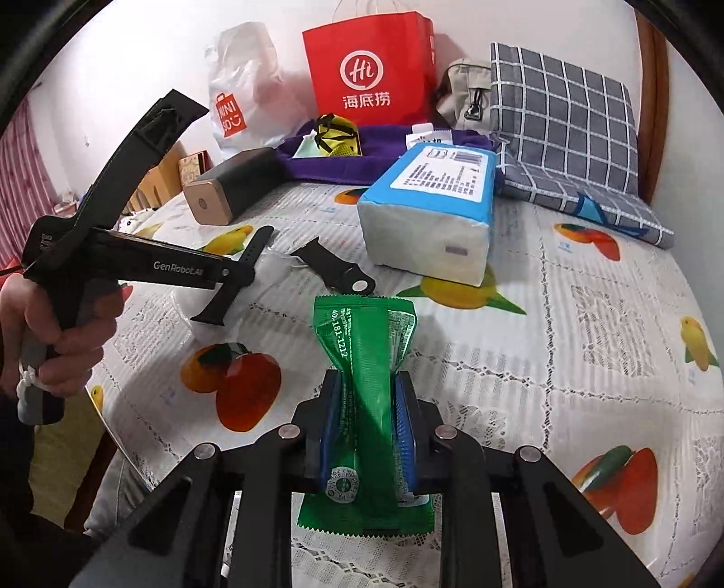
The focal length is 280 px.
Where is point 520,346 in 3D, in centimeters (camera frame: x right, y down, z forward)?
(9.2, 2.3, 15.0)

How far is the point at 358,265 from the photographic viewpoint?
0.21 metres

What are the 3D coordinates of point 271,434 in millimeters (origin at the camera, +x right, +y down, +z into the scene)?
(-28, 37, 72)

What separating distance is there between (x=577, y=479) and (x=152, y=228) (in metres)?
0.61

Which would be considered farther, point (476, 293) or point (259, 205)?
point (259, 205)

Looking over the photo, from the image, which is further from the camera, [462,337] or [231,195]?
[231,195]

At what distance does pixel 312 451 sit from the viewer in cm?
6.9

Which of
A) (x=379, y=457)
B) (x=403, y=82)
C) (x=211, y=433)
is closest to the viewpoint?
(x=379, y=457)

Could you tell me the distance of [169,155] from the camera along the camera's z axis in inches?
29.26

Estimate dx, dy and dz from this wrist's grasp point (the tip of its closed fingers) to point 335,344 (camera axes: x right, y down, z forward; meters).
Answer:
(-0.016, -0.019, 0.001)

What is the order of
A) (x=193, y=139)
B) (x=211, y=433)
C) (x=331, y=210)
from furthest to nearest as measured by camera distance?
(x=193, y=139)
(x=331, y=210)
(x=211, y=433)

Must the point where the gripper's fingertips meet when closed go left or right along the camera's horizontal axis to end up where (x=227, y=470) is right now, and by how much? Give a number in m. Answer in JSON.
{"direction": "left", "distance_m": 0.040}

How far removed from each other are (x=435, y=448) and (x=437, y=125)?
542 millimetres

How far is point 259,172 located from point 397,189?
24.3cm

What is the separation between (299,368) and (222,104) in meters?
0.59

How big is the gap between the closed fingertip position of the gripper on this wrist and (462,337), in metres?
0.07

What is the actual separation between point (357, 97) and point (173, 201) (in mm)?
428

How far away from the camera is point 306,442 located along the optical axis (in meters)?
0.07

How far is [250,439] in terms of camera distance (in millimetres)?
130

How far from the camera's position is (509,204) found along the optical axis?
26.6 centimetres

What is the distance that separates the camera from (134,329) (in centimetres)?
20.0

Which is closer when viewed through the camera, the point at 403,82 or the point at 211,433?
the point at 211,433

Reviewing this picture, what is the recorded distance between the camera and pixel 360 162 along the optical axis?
1.014 feet

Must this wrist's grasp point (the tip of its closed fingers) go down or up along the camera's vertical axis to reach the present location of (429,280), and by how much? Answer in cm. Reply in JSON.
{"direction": "up", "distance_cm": 5.6}

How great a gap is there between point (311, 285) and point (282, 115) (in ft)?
1.54

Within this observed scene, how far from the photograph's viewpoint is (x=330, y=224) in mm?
269

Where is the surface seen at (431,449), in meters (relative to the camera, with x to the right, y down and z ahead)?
(0.018, 0.040, 0.071)
